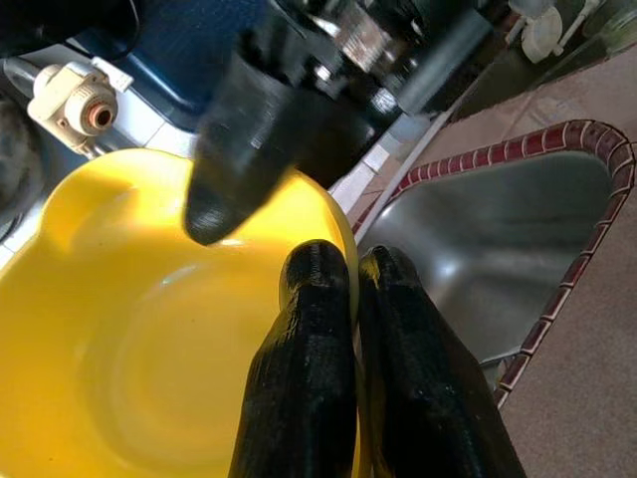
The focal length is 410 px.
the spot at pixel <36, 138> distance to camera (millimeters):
415
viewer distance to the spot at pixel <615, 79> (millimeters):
275
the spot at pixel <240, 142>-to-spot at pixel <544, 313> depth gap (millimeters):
80
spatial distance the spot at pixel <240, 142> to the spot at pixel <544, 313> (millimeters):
167
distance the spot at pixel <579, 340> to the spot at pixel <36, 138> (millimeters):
494
